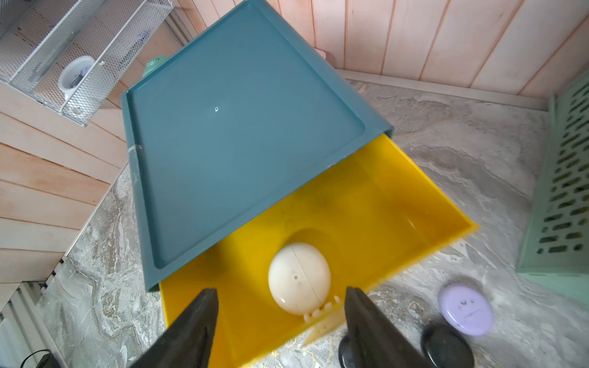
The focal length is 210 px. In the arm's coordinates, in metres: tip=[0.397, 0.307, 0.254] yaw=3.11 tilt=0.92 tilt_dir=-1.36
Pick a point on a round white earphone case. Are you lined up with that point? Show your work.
Round white earphone case: pixel (298, 277)
Spot straight below the gripper: (305, 293)
Gap right in the image ≈ -0.003 m
Gap up in the image ≈ 0.009 m
Image right, in the arm's axes = (cos(yaw), sin(yaw)) = (cos(3.11), sin(3.11)) = (-1.000, 0.032)
Image up, in the arm's axes = (-sin(yaw), cos(yaw)) = (-0.032, -1.000)
Move = gap right * image right + gap up * image up = -0.003 * (-1.000, 0.032) + 0.009 * (-0.032, -1.000) = (0.003, -0.009) m
Goal = tip + move = (0.397, 0.307) + (0.003, -0.009) = (0.400, 0.298) m
Length of the move = sqrt(0.003^2 + (-0.009)^2) = 0.009 m
Lined up (within 0.02 m)? 0.009 < 0.02, so yes
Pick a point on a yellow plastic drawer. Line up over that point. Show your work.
Yellow plastic drawer: pixel (382, 207)
Spot straight below the gripper: (305, 293)
Gap right in the image ≈ 0.058 m
Gap up in the image ≈ 0.055 m
Image right, in the arm's axes = (cos(yaw), sin(yaw)) = (cos(3.11), sin(3.11)) = (-1.000, 0.032)
Image up, in the arm's axes = (-sin(yaw), cos(yaw)) = (-0.032, -1.000)
Move = gap right * image right + gap up * image up = 0.058 * (-1.000, 0.032) + 0.055 * (-0.032, -1.000) = (-0.060, -0.053) m
Goal = tip + move = (0.397, 0.307) + (-0.060, -0.053) = (0.337, 0.254) m
Length of the move = sqrt((-0.060)^2 + (-0.053)^2) = 0.080 m
Lined up before the move (within 0.02 m)? 0.080 >= 0.02, so no
